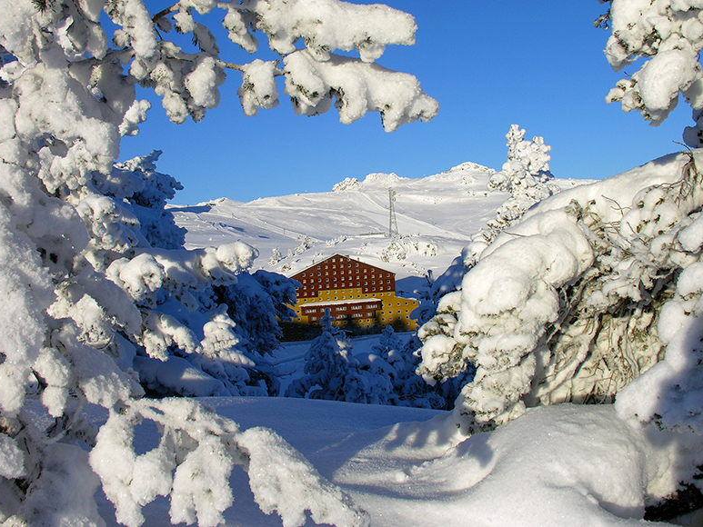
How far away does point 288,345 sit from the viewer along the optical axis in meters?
24.8

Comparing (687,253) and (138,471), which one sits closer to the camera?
(138,471)

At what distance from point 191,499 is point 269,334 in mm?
11410

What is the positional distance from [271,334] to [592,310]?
10.2 m

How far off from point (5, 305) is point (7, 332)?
0.09 m

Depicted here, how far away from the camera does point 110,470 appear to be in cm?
185

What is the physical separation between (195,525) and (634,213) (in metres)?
3.39

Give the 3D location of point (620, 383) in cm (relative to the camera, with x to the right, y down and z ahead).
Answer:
(221, 99, 417)

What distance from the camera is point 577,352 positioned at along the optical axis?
13.6 ft

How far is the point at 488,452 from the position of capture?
11.5ft

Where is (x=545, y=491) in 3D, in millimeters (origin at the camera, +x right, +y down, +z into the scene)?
(1066, 1253, 2801)

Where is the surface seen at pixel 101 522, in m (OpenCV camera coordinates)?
(-0.99, 1.03, 2.05)

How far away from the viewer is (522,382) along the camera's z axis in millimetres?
3764

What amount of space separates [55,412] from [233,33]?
6.44 feet

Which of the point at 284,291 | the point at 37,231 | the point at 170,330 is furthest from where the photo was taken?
the point at 284,291

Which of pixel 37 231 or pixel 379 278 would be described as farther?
pixel 379 278

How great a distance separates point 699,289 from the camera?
292cm

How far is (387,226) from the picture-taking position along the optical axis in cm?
6193

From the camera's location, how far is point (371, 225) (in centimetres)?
6393

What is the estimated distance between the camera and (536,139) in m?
51.8

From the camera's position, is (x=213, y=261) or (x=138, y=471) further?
(x=213, y=261)

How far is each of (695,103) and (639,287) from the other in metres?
1.41

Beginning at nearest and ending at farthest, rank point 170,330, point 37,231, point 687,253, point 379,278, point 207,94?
point 37,231
point 207,94
point 687,253
point 170,330
point 379,278
